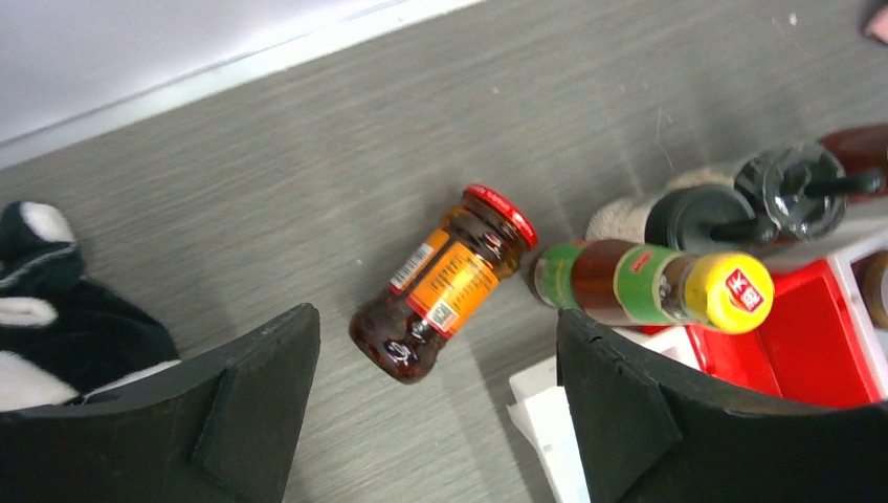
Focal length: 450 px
Prompt: How far ahead along the tool axis is the dark jar @ (405, 324) from the TCP? I need it in m.
Response: Approx. 0.069 metres.

Prompt: Check whether the dark jar @ (405, 324) lies right of the TCP.
Response: no

